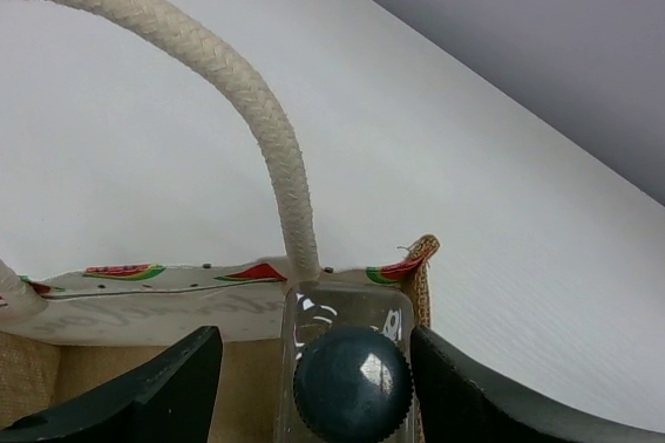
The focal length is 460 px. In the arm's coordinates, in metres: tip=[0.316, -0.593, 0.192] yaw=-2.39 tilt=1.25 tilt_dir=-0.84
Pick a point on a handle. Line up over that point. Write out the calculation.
Handle: pixel (153, 19)
Going straight down, the gripper lands at: (310, 342)
Gap right in the image ≈ -0.036 m
Gap up in the image ≈ 0.049 m
Image right, in the arm's axes = (cos(yaw), sin(yaw)) = (cos(-2.39), sin(-2.39)) = (-0.731, -0.683)
Image up, in the arm's axes = (-sin(yaw), cos(yaw)) = (0.683, -0.731)
Move = gap right · image right + gap up · image up = -0.036 · (-0.731, -0.683) + 0.049 · (0.683, -0.731) = (0.060, -0.011) m
Target = tip + move = (0.316, -0.593) + (0.060, -0.011) = (0.376, -0.604) m
Length of the move = √(0.060² + (-0.011)²) = 0.061 m
Lined up to begin with (within 0.02 m)? 0.061 ≥ 0.02, so no
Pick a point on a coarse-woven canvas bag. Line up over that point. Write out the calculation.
Coarse-woven canvas bag: pixel (19, 345)
Going straight down, the gripper lands at: (310, 342)
Gap right in the image ≈ -0.151 m
Gap up in the image ≈ 0.019 m
Image right, in the arm's axes = (cos(yaw), sin(yaw)) = (cos(-2.39), sin(-2.39)) = (-0.731, -0.683)
Image up, in the arm's axes = (-sin(yaw), cos(yaw)) = (0.683, -0.731)
Move = gap right · image right + gap up · image up = -0.151 · (-0.731, -0.683) + 0.019 · (0.683, -0.731) = (0.123, 0.089) m
Target = tip + move = (0.316, -0.593) + (0.123, 0.089) = (0.439, -0.504) m
Length of the move = √(0.123² + 0.089²) = 0.152 m
Lined up to begin with (within 0.02 m)? 0.152 ≥ 0.02, so no
